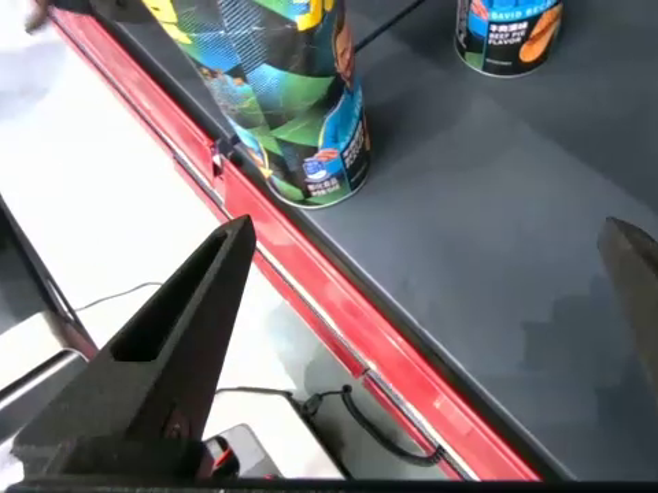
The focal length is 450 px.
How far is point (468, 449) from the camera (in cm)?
21.7
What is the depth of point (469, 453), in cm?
21.7
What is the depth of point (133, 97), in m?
0.346
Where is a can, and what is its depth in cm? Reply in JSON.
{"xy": [506, 28], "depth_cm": 25.4}
